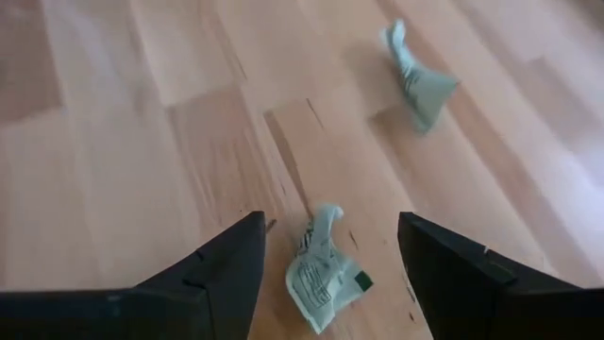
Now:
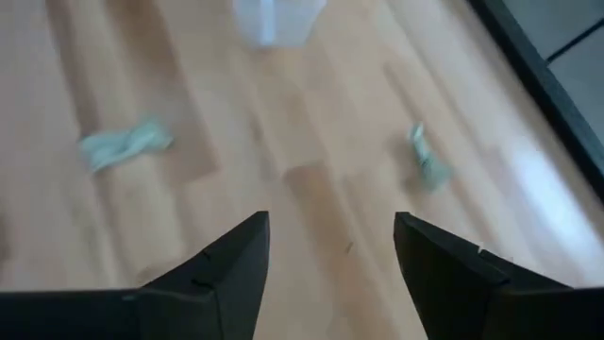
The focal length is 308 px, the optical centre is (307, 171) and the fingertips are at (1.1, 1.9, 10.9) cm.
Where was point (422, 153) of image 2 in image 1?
[405, 61]
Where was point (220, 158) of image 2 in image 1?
[65, 91]
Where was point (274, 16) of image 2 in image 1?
out of view
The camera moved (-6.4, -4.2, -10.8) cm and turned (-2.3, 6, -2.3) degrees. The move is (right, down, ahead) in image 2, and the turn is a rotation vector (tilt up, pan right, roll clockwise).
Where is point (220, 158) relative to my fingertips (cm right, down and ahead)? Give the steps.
In image 1: (65, 91)
Lens distortion: small
Corrected for the turn = (65, 91) rotated by (2.3, -6, 2.3) degrees = (8, 58)
Disparity in x = 8 - 220 = -212 px
Pixels from centre = 8 - 307 = -299 px
Depth = (focal length × move right - pixels from centre × move ahead) / disparity = (308 × (-6.4) - (-299) × (-10.8)) / (-212) = (-1971.2 - 3229.2) / (-212) = -5200.4 / (-212) = 24.5 cm
Right of the camera = (x - centre x) × depth / focal length = (220 - 307) × 24.5 / 308 = -6.9 cm
Down from the camera = (y - centre y) × depth / focal length = (158 - 171) × 24.5 / 308 = -1.0 cm
Offset = (right, down, depth) - fingertips = (-6.9, -1.0, 24.5) - (1.1, 1.9, 10.9) = (-8.0, -2.9, 13.6) cm
Would the fingertips close on that exact spot? no
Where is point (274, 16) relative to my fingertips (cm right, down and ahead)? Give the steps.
In image 1: out of view, so can't triangulate
Estimated depth ≈ 24.5 cm
Right of the camera = (x - centre x) × depth / focal length = (274 - 307) × 24.5 / 308 = -2.6 cm
Down from the camera = (y - centre y) × depth / focal length = (16 - 171) × 24.5 / 308 = -12.3 cm
Offset = (right, down, depth) - fingertips = (-2.6, -12.3, 24.5) - (1.1, 1.9, 10.9) = (-3.7, -14.2, 13.6) cm
Would the fingertips close on that exact spot? no
